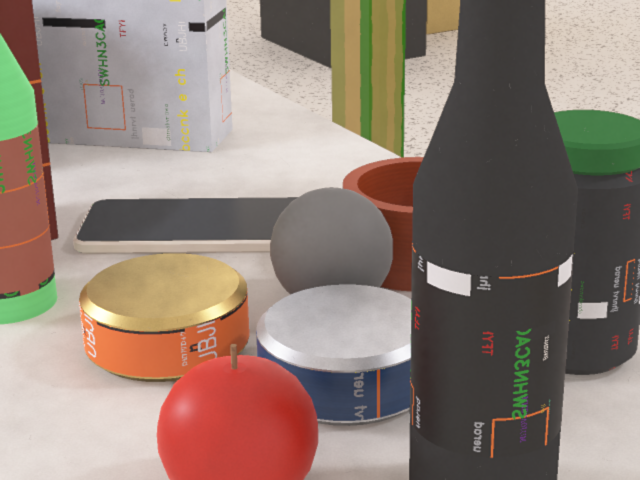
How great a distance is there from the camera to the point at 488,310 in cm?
43.2

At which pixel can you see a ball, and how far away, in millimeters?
[331,241], 622 millimeters

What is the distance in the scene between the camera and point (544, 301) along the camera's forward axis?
0.435m

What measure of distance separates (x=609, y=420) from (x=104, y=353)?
243 mm

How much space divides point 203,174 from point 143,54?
4.08 inches

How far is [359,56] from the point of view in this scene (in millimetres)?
2127

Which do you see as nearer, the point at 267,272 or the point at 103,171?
the point at 267,272

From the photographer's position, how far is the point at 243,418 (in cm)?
46.2

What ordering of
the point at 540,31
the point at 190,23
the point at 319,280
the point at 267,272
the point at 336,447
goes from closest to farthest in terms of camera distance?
1. the point at 540,31
2. the point at 336,447
3. the point at 319,280
4. the point at 267,272
5. the point at 190,23

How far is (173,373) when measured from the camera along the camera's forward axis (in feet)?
1.925

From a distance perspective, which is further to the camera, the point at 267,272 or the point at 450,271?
the point at 267,272

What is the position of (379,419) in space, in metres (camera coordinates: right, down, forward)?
(0.027, 0.082, 0.550)

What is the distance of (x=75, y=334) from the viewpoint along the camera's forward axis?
0.641 m

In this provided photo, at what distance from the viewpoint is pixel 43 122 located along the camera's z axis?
72.9 centimetres

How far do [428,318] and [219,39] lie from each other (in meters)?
0.505

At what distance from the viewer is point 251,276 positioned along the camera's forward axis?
70.4 centimetres

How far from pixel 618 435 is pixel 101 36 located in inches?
20.25

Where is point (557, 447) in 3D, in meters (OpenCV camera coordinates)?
(0.093, 0.081, 0.474)
